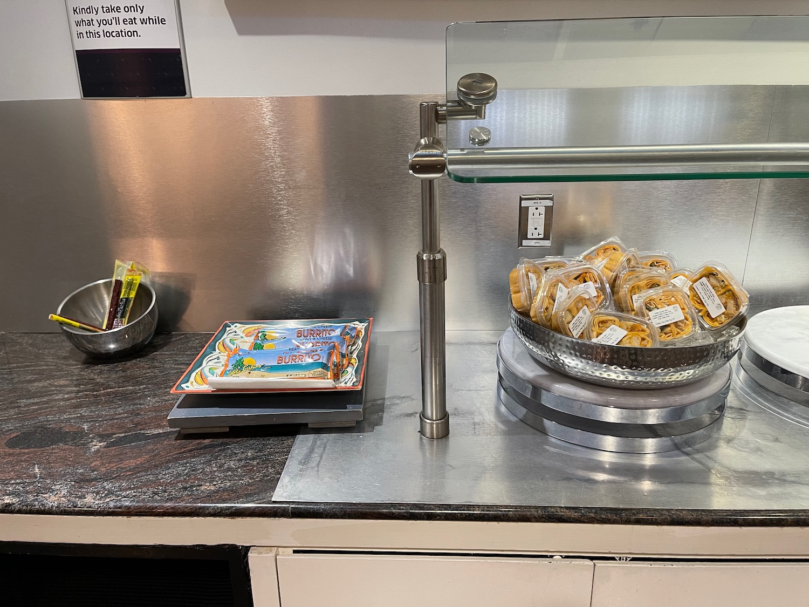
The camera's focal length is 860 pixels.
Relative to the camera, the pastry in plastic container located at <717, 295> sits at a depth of 4.8 ft.
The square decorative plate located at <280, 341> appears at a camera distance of 5.6 ft.
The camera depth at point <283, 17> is 5.5 ft.
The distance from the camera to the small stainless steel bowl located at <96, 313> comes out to 6.1 ft.
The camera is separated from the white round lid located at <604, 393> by 4.7 ft.
